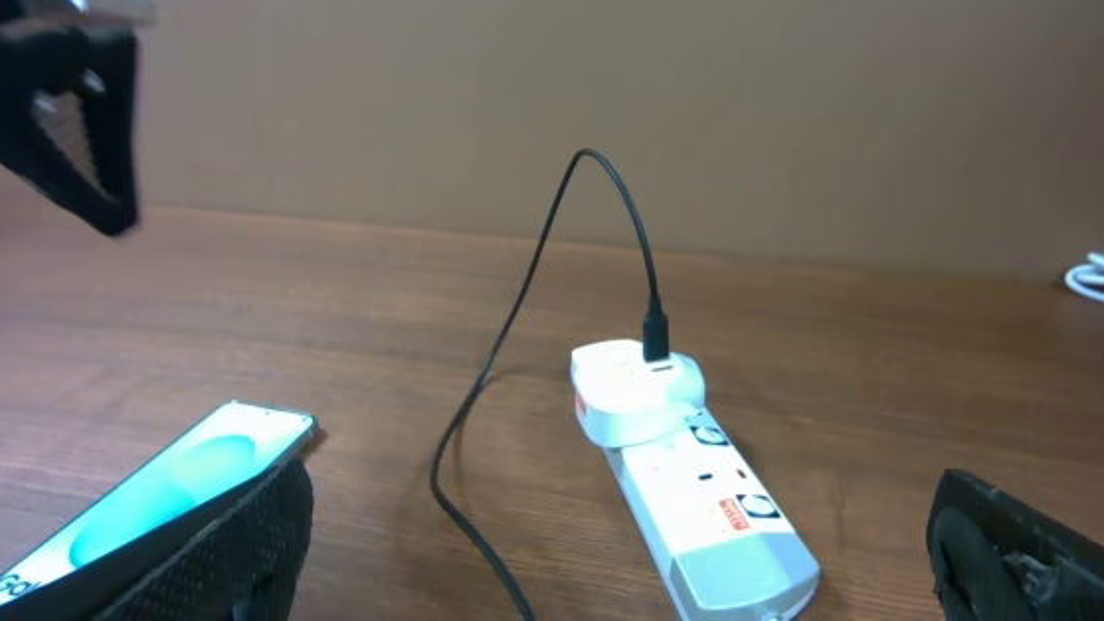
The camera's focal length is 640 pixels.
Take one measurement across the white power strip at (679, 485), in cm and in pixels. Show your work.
Real size ≈ 6.6 cm
Edges: (632, 510), (740, 455)
Apparent size = sqrt((740 - 632)^2 + (510 - 455)^2) = 121 px
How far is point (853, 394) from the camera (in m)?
0.437
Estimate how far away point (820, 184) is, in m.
0.604
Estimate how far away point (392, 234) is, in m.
0.666
